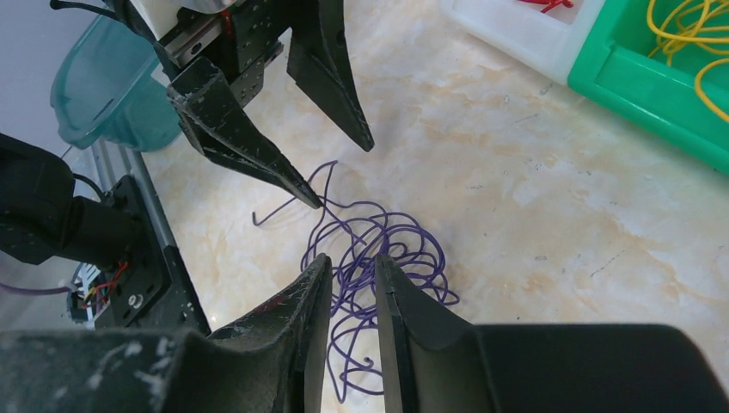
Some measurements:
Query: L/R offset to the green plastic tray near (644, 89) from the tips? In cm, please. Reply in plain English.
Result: Roughly 14.2 cm to the right for the green plastic tray near (644, 89).
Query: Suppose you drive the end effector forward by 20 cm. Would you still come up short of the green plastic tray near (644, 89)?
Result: No.
